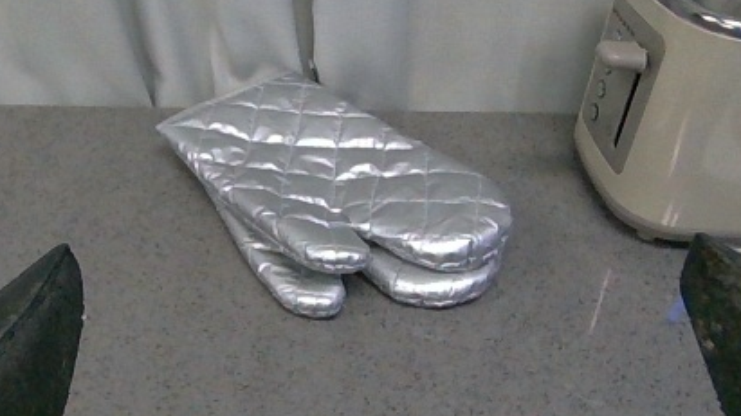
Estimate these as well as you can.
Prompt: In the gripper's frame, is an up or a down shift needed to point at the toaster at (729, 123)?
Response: Down.

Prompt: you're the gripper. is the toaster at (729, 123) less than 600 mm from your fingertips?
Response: Yes.

